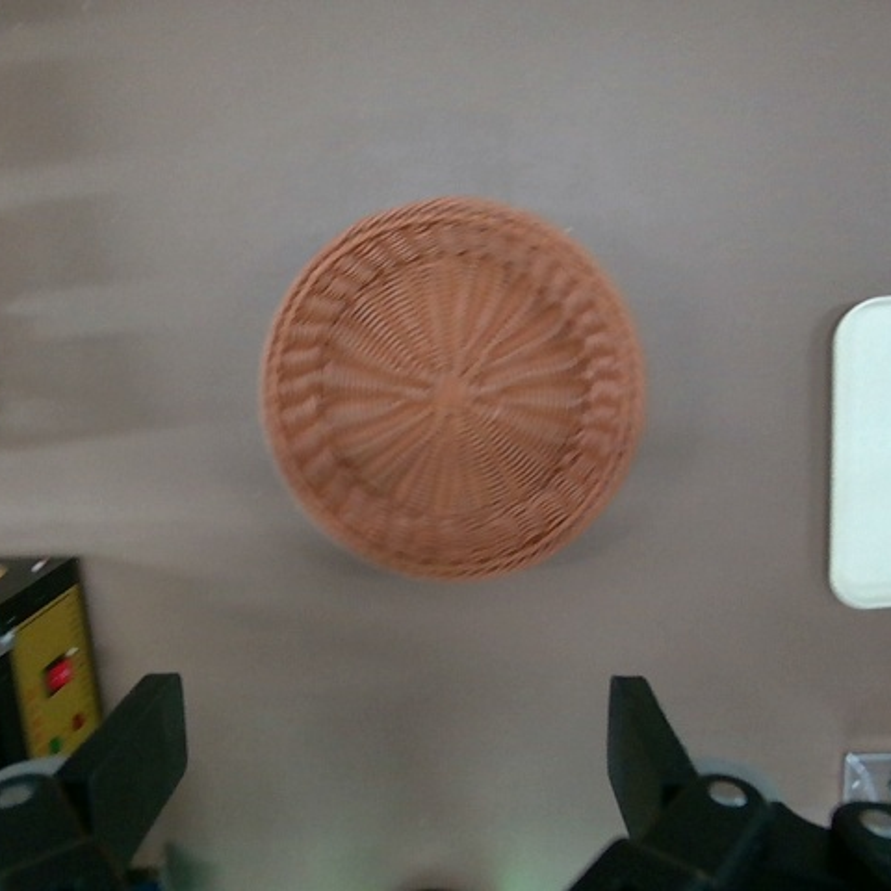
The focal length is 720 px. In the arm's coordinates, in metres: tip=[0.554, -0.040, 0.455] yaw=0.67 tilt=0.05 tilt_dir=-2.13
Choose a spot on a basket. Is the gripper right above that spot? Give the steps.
Basket: at (451, 388)
Where the gripper would land: (461, 421)
Gap right in the image ≈ -0.007 m
Gap up in the image ≈ 0.028 m
Image right, in the arm's axes = (cos(yaw), sin(yaw)) = (cos(0.67), sin(0.67)) = (0.784, 0.621)
Image up, in the arm's axes = (-sin(yaw), cos(yaw)) = (-0.621, 0.784)
Move = gap right × image right + gap up × image up = -0.007 × (0.784, 0.621) + 0.028 × (-0.621, 0.784) = (-0.023, 0.018) m
Goal = tip + move = (0.554, -0.040) + (-0.023, 0.018) = (0.531, -0.022) m
Distance to move = √((-0.023)² + 0.018²) = 0.029 m
Lined up (within 0.02 m)? 0.029 ≥ 0.02, so no
